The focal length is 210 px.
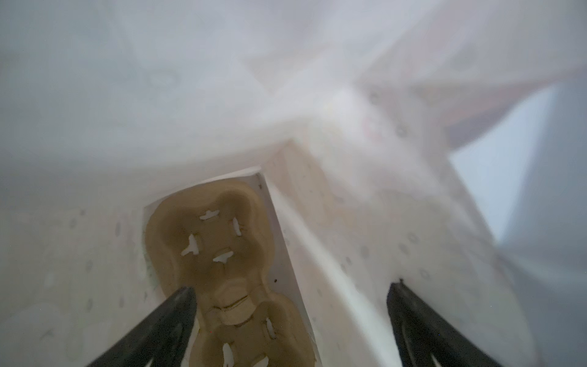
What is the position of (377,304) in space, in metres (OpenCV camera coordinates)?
(0.058, 0.079, 0.138)

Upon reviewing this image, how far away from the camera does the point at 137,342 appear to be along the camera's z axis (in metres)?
0.063

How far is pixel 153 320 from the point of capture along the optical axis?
0.072 meters

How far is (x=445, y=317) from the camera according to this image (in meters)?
0.108

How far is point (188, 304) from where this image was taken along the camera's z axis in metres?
0.091

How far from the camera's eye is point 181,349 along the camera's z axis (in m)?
0.084

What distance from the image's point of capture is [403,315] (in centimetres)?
8.3

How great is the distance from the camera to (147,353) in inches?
2.61

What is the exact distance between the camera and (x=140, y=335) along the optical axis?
0.217 feet

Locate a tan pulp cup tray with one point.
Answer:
(219, 254)

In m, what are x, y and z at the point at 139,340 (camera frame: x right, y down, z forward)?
(-0.047, 0.048, 0.064)
